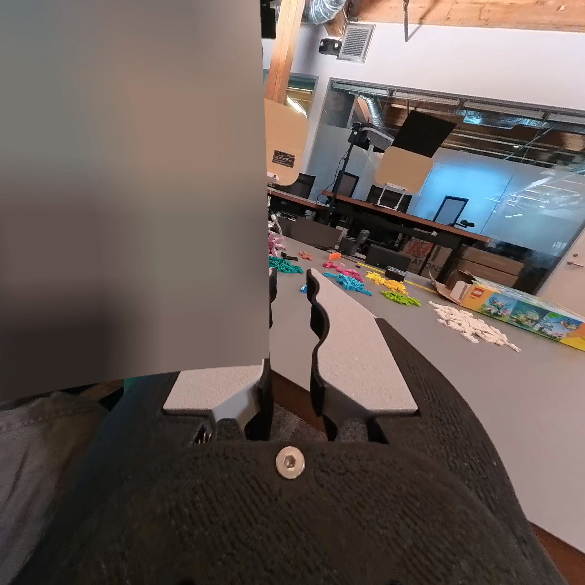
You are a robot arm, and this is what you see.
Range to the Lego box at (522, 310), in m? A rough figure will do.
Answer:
0.56 m.
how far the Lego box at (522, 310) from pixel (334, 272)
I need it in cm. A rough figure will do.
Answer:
44 cm.
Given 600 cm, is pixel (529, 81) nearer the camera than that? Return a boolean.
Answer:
True
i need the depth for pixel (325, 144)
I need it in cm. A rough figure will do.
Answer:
400 cm.
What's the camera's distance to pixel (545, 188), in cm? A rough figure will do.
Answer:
306 cm.
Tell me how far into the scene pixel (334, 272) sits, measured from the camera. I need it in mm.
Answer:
586 mm.
